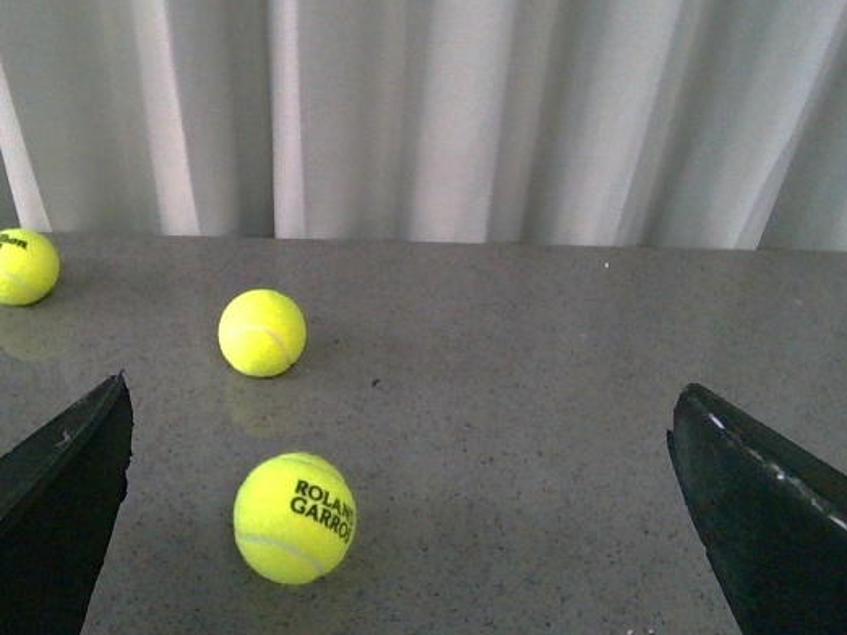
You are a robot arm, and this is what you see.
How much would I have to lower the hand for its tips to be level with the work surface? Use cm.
About 27.4 cm.
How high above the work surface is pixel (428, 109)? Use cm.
About 14.1 cm.
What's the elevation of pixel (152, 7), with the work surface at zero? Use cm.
About 23.9 cm.
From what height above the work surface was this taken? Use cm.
About 34.4 cm.
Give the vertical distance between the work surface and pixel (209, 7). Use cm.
About 23.7 cm.
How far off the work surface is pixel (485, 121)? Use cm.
About 13.6 cm.
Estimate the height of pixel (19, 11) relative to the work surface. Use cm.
About 23.2 cm.
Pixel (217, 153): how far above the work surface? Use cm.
About 9.1 cm.
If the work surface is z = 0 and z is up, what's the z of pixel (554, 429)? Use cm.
About 0.0 cm.
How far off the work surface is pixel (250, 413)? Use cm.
About 0.0 cm.
